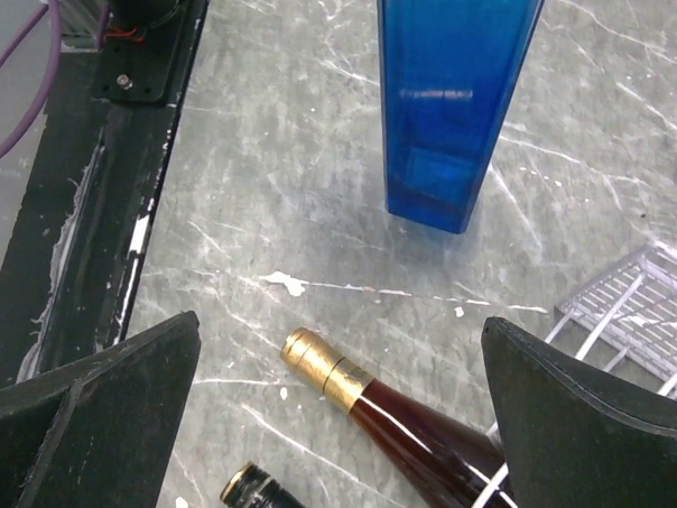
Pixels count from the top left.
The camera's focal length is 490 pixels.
Operator: Tell me the width of the gold cap near column 328, row 370 in the real world.
(1) 2.8 centimeters (2) 4.1 centimeters
Robot: (1) 2.8 centimeters
Operator: Find the depth of the gold cap near column 328, row 370.
(1) 7.4 centimeters (2) 3.6 centimeters (3) 31.7 centimeters (4) 15.3 centimeters
Robot: (3) 31.7 centimeters
